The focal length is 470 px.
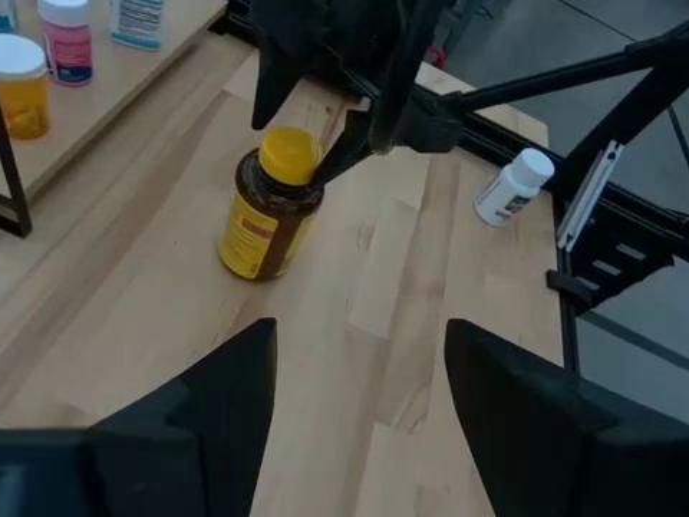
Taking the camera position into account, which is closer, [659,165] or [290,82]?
[290,82]

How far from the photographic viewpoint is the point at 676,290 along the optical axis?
2215 mm

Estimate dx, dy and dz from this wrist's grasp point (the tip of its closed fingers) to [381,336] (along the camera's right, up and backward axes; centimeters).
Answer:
(2.9, -5.4, -33.2)

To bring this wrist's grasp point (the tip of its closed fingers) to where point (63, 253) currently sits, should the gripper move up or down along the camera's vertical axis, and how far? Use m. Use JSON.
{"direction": "up", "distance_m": 0.024}

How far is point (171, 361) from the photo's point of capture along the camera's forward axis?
35.5 cm

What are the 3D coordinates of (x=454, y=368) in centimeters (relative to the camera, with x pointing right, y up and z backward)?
(2.4, -2.4, -10.2)

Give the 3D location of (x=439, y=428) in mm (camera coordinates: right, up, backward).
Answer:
(83, -149, -409)

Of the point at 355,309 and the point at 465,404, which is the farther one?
the point at 355,309

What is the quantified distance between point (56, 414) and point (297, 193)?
0.744 ft

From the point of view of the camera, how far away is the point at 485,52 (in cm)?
301.6

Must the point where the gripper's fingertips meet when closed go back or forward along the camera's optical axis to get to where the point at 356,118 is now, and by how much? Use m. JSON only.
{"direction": "forward", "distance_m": 0.183}

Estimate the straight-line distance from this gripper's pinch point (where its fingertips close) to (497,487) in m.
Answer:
0.040

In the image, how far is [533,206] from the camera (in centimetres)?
66.3

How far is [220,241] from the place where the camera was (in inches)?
16.48

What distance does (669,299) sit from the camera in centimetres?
215.4

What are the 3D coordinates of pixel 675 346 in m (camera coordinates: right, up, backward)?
(1.377, -0.369, -1.978)

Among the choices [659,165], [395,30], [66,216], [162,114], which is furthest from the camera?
[659,165]

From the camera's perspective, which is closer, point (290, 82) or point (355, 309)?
point (290, 82)

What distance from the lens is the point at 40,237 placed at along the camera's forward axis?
1.217ft

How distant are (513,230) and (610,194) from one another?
21.2 cm

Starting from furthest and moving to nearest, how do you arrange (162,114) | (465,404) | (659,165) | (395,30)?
(659,165)
(162,114)
(395,30)
(465,404)

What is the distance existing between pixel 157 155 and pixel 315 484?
343 mm

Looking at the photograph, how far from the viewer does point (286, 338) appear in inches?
15.89

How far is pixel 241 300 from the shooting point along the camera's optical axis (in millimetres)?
407

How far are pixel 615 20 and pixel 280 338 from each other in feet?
16.944

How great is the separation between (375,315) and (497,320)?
0.485 ft

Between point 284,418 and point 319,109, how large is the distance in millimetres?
402
